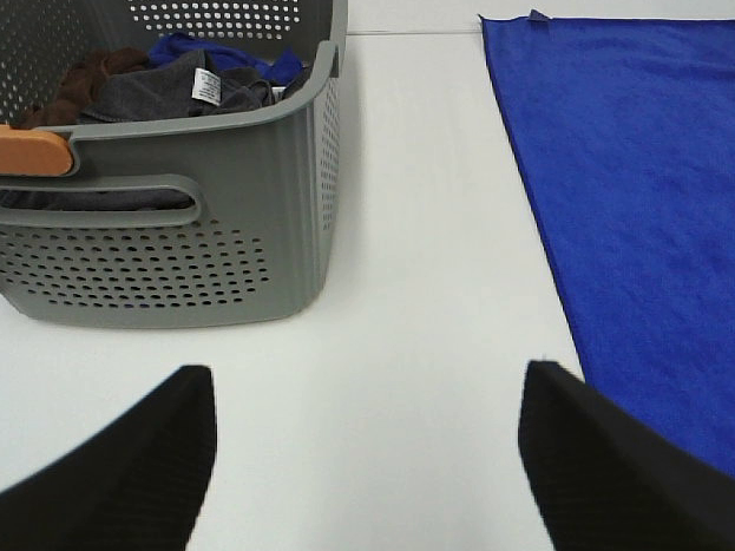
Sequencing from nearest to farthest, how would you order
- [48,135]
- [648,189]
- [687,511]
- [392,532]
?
[687,511]
[48,135]
[392,532]
[648,189]

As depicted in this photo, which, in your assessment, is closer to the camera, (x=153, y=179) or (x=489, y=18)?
(x=153, y=179)

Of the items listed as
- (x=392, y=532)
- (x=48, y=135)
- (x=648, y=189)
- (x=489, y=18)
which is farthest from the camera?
(x=489, y=18)

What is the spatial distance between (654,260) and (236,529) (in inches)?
14.25

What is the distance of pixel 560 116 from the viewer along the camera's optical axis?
0.582 m

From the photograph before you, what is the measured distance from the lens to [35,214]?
317 mm

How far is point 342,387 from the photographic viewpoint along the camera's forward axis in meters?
0.395

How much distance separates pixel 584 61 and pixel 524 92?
0.097 metres

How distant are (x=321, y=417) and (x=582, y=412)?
0.302 metres

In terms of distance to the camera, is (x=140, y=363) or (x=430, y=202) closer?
(x=140, y=363)

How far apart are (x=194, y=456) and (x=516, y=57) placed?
2.099ft

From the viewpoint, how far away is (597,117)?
581 millimetres

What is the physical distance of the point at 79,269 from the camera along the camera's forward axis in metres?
0.361

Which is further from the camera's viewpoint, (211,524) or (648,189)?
(648,189)

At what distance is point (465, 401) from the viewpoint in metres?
0.390

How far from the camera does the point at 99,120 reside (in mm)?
469

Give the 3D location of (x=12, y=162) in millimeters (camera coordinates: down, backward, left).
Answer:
(-53, -273, 166)

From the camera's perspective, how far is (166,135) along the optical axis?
0.893ft

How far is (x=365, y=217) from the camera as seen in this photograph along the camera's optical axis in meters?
0.493

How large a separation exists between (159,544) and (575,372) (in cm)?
35.7

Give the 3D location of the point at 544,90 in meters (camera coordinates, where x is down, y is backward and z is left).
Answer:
(-0.195, -0.609, -0.186)

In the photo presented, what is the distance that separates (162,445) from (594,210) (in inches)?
18.59

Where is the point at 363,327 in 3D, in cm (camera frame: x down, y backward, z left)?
(3.8, -42.5, 0.3)
